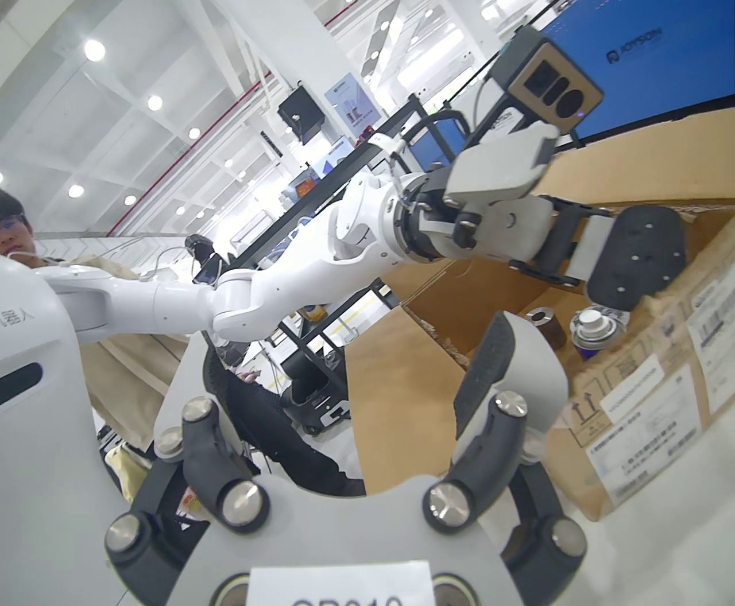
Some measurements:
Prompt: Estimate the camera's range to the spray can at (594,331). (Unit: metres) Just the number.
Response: 0.235

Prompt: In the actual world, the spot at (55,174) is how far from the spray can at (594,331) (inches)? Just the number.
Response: 217.8

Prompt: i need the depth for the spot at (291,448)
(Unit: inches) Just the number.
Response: 39.2

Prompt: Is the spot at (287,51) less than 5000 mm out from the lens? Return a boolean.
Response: True

